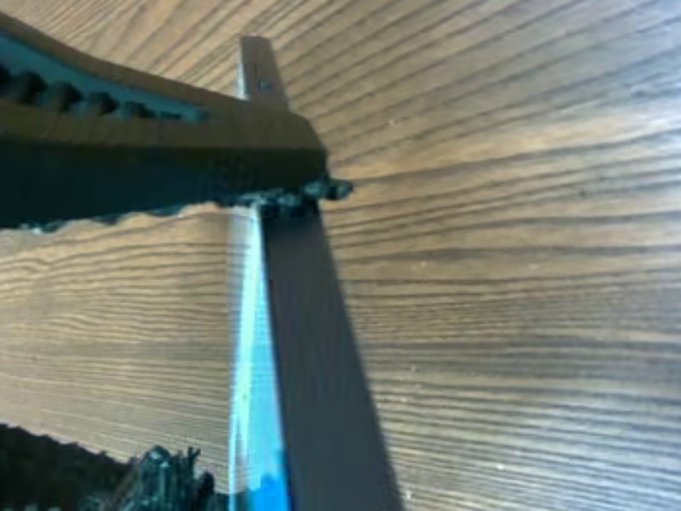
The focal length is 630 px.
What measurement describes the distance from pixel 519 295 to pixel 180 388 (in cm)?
19.7

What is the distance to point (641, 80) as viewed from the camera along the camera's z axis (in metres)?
0.20

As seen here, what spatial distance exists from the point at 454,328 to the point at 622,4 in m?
0.12

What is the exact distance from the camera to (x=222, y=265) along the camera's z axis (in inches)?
12.28

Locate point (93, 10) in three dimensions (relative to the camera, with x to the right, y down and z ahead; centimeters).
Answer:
(-15.3, -15.3, 37.1)

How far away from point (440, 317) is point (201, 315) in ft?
0.45

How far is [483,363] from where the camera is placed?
0.764 ft

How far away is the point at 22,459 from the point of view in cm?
12.4

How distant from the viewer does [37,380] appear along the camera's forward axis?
0.44 metres

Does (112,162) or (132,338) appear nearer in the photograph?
(112,162)

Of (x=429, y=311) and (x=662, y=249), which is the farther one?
(x=429, y=311)

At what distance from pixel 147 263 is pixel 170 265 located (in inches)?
0.83

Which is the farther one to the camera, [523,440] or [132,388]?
[132,388]

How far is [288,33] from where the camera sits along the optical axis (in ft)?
0.91

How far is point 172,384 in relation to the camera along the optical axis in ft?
1.12

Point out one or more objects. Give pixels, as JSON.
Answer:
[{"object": "cyan strip", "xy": [259, 390]}]

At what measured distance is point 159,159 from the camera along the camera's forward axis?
0.208 ft

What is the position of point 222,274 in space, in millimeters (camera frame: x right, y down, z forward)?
(-60, 10, 312)
